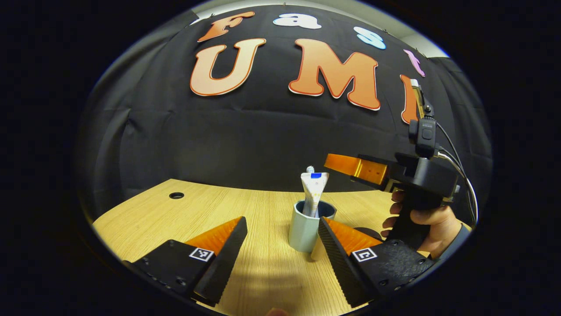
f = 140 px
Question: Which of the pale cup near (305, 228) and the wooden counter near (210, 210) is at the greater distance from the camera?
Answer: the wooden counter

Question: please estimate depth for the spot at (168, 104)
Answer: around 16.8 inches

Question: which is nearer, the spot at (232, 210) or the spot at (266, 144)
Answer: the spot at (232, 210)

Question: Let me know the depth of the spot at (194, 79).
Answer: around 15.8 inches

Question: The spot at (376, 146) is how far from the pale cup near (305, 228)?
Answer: around 20.3 inches

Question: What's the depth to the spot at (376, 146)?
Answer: around 20.0 inches

